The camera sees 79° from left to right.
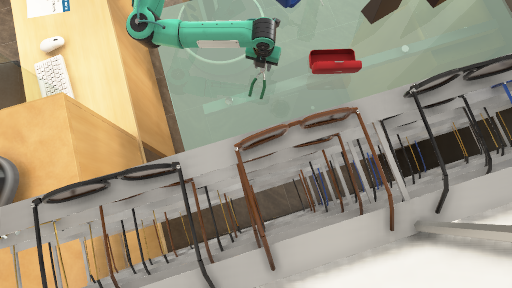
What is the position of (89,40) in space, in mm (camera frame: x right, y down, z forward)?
(-803, -499, 1494)

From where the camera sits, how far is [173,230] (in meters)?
2.01

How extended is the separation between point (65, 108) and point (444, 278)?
938 mm

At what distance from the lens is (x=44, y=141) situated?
834 millimetres

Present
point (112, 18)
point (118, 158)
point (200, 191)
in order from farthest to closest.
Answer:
point (112, 18) → point (118, 158) → point (200, 191)

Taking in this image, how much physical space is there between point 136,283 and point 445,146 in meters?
1.90

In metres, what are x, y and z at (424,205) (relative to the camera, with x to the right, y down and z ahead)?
(0.179, 0.065, 0.329)

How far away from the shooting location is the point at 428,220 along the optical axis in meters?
0.33

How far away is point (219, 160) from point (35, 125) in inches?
29.78

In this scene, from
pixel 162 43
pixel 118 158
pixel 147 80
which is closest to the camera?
pixel 162 43

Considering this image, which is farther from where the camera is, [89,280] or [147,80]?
[147,80]

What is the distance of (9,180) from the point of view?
2.480ft

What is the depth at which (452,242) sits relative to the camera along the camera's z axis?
273 millimetres

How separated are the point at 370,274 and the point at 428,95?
0.22 meters

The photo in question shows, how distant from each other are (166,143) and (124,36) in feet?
2.15

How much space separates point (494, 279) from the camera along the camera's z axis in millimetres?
177

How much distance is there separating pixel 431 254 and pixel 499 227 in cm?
6.1

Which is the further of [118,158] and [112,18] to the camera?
[112,18]

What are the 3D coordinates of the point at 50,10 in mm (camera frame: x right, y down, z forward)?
(-1015, -659, 1530)

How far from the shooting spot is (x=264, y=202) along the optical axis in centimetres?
204.2

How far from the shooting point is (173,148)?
83.00 inches

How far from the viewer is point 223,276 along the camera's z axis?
12.38 inches
